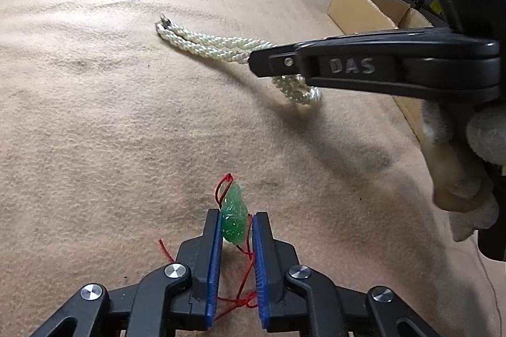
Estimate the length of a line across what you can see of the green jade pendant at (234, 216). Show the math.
Actual size: about 3.0 cm
Edges: (232, 183), (236, 245)
Size in pixels = sqrt((236 - 232)^2 + (245 - 183)^2) = 62 px
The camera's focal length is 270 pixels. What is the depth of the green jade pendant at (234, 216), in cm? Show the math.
Depth = focal length * actual size / size in pixels = 270 * 3.0 / 62 = 13.1 cm
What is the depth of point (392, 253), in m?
0.146
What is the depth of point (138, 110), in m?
0.162
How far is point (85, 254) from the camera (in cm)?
10.7
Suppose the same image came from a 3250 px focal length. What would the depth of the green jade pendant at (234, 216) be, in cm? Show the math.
Depth = focal length * actual size / size in pixels = 3250 * 3.0 / 62 = 157.3 cm
